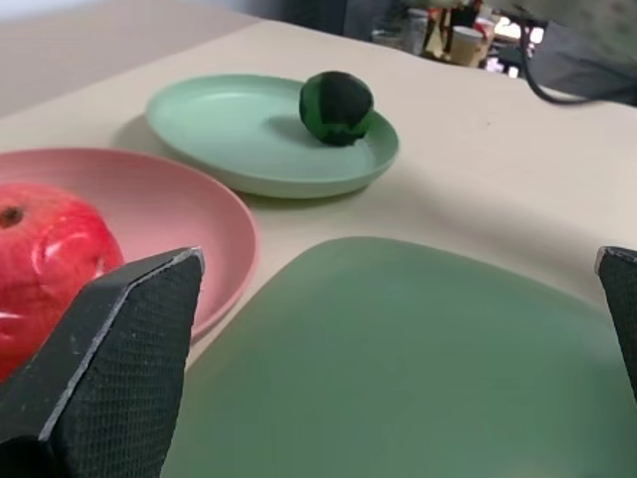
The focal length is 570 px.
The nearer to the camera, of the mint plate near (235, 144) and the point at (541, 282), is the point at (541, 282).
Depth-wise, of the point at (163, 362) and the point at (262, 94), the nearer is the point at (163, 362).
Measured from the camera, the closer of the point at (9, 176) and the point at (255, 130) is the point at (9, 176).
